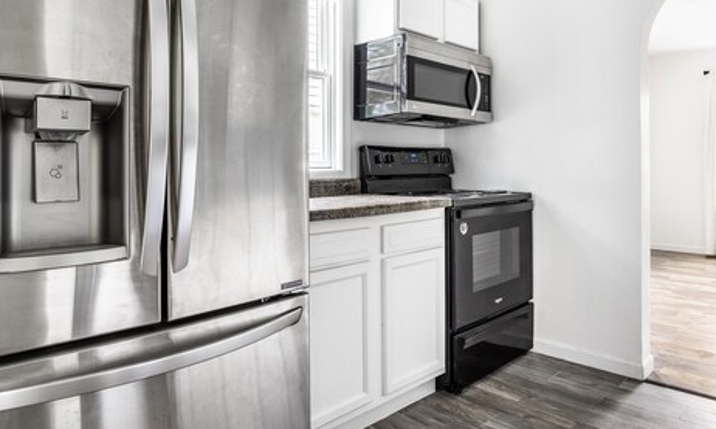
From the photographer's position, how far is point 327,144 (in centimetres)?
291

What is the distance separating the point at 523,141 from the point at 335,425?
197 cm

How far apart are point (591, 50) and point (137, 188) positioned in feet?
8.32

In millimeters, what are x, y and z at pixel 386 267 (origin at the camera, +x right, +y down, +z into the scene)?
(127, 225, 2226)

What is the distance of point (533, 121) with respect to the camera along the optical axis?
3027mm

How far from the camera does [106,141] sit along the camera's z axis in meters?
1.17

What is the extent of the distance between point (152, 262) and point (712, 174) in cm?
673

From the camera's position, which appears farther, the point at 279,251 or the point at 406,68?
the point at 406,68

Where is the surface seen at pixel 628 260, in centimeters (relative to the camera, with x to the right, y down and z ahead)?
(145, 25, 268)

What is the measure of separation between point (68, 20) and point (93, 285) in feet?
1.76

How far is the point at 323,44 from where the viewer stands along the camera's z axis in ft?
9.40

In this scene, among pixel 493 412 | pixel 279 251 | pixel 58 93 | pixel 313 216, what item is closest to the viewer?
pixel 58 93

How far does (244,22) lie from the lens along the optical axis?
4.40 feet

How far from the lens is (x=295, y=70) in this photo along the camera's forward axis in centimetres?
148

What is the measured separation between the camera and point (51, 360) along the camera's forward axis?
3.53 ft

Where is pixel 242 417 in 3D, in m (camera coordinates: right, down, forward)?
(-0.30, 0.53, 1.40)

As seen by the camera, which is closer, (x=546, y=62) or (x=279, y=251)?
(x=279, y=251)

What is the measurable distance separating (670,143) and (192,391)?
6.81 metres

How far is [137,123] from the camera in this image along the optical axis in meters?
1.15

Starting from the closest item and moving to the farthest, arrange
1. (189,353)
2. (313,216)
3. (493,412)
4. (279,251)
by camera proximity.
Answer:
1. (189,353)
2. (279,251)
3. (313,216)
4. (493,412)

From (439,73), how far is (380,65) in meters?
0.34

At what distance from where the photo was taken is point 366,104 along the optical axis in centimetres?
290

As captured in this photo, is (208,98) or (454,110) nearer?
(208,98)
